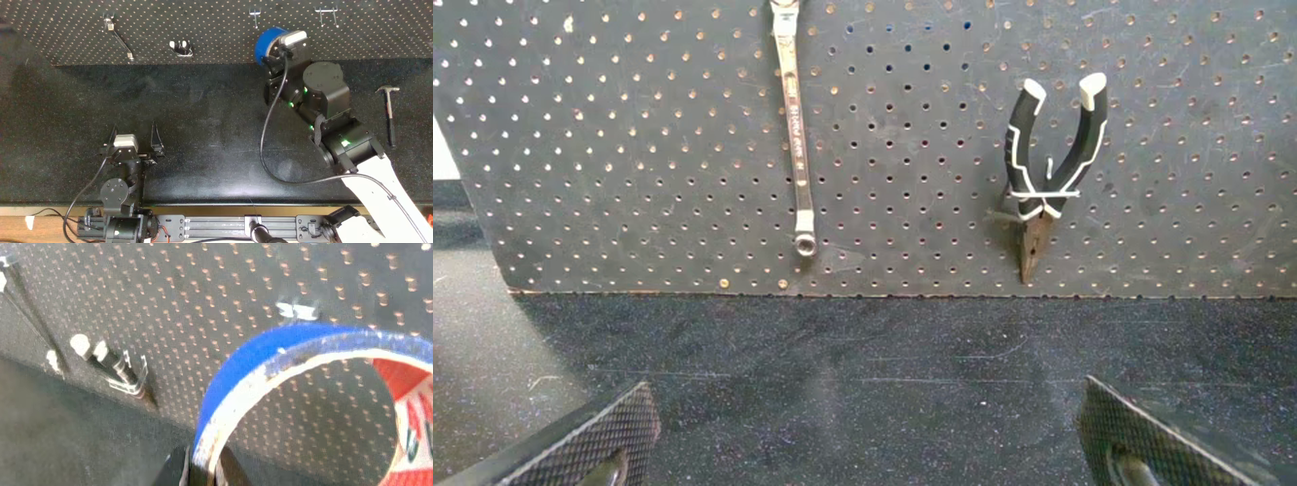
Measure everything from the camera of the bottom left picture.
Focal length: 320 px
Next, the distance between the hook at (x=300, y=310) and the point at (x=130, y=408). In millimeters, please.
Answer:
About 329 mm, straight-line.
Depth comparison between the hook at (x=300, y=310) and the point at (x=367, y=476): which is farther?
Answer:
The point at (x=367, y=476) is further away.
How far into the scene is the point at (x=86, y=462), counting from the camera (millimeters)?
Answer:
Looks like 437 mm.
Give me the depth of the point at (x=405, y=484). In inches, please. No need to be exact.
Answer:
About 4 in.
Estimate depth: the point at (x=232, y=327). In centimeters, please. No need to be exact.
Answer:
The point at (x=232, y=327) sits about 29 cm away.
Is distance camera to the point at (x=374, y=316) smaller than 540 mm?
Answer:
Yes
